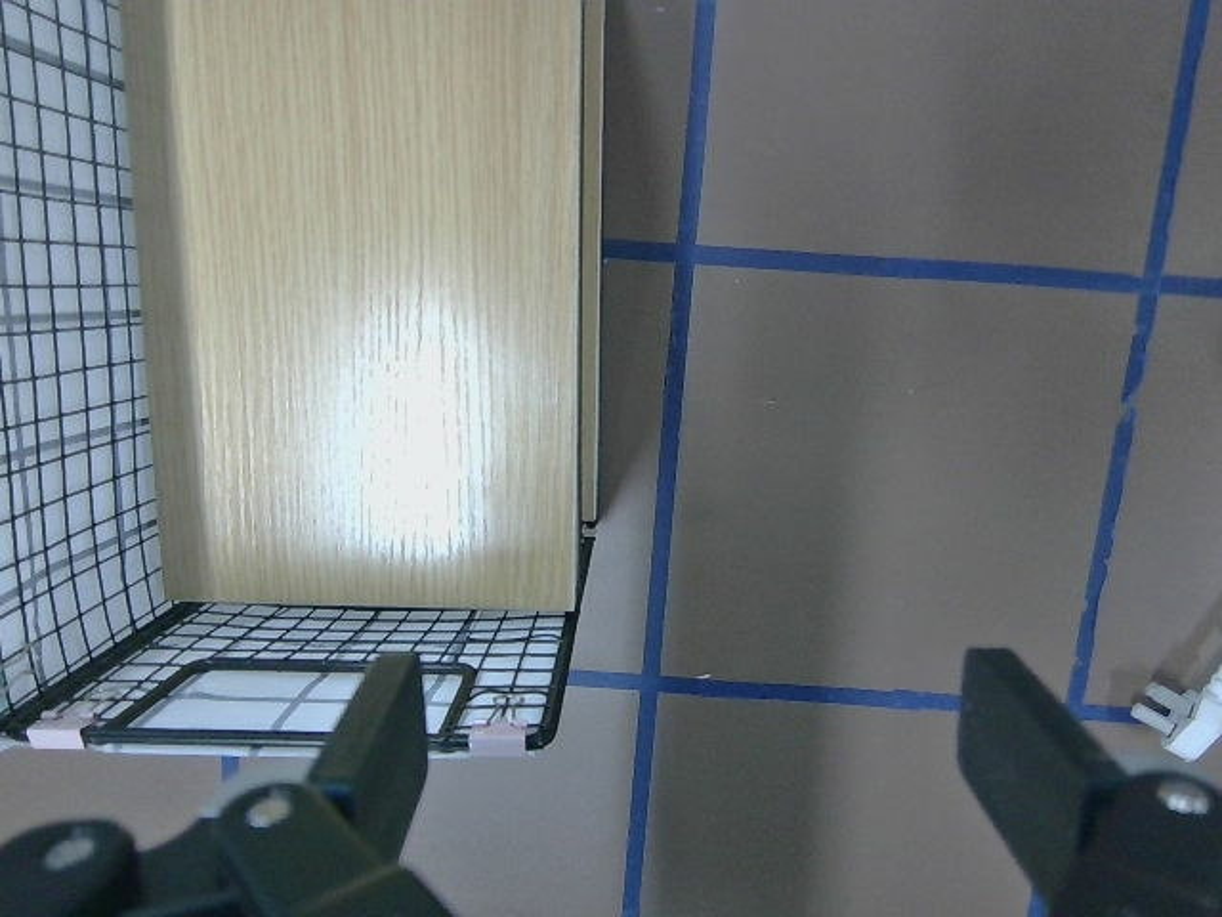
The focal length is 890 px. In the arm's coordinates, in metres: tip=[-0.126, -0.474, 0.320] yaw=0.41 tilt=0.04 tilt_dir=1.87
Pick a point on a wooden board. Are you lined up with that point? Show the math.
Wooden board: pixel (365, 308)
Spot straight below the gripper: (659, 428)
Gap right in the image: about -0.132 m
Gap up in the image: about 0.064 m
Image right, in the arm's axes = (cos(yaw), sin(yaw)) = (cos(0.41), sin(0.41)) = (0.917, 0.399)
Image up, in the arm's axes = (-sin(yaw), cos(yaw)) = (-0.399, 0.917)
Move = gap right * image right + gap up * image up = -0.132 * (0.917, 0.399) + 0.064 * (-0.399, 0.917) = (-0.147, 0.006) m
Target = tip + move = (-0.126, -0.474) + (-0.147, 0.006) = (-0.273, -0.468) m
Distance to move = sqrt((-0.147)^2 + 0.006^2) = 0.147 m
Lined up (within 0.02 m)? 0.147 >= 0.02, so no
